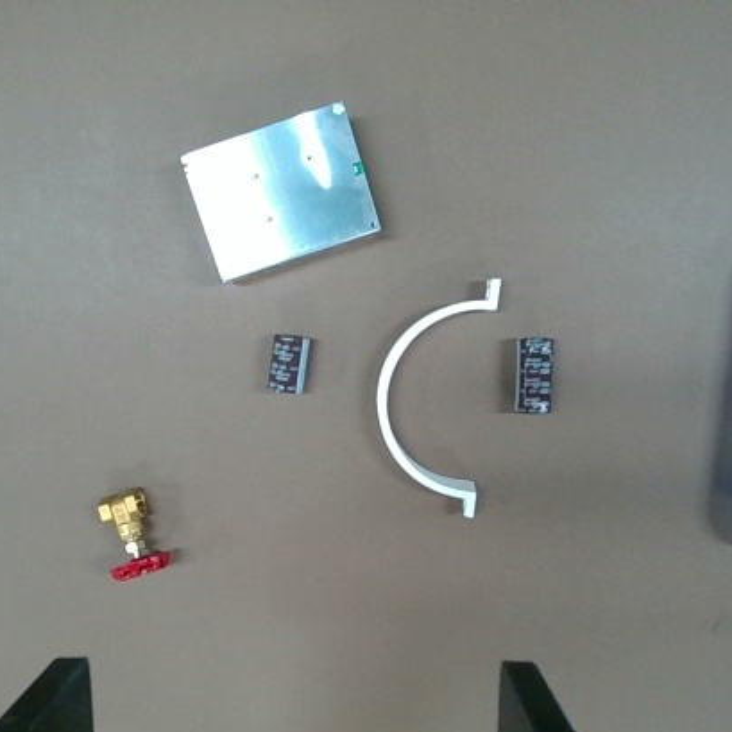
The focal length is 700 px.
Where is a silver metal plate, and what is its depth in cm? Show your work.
Pixel: (283, 195)
Edge pixels: (200, 219), (362, 165)
Span in the image = √((362 - 200)² + (219 - 165)²) = 171 px
True span ≈ 13.0 cm
Depth = focal length · true span / span in the image = 700 · 13.0 / 171 = 53.2 cm
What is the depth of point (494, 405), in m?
0.599
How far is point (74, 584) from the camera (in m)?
0.635
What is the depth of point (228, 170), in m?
0.527
